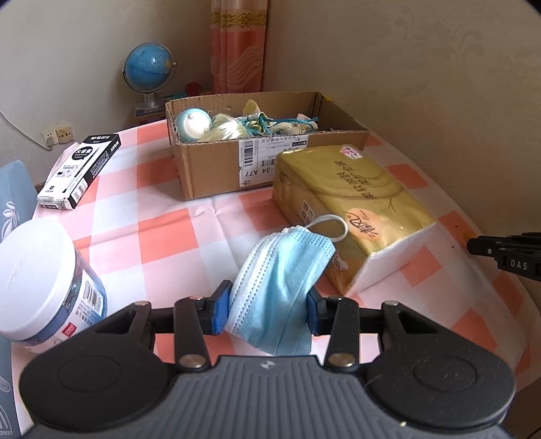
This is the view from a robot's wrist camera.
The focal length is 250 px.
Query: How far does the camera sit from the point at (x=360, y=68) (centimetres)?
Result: About 41.7 cm.
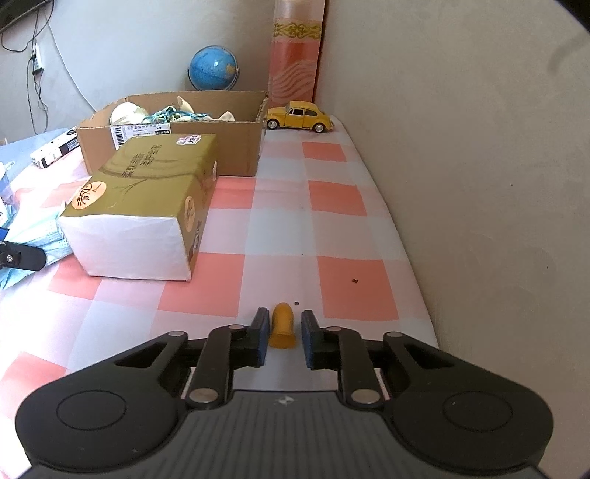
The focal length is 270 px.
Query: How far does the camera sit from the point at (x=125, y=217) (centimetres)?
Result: About 14.2 cm.
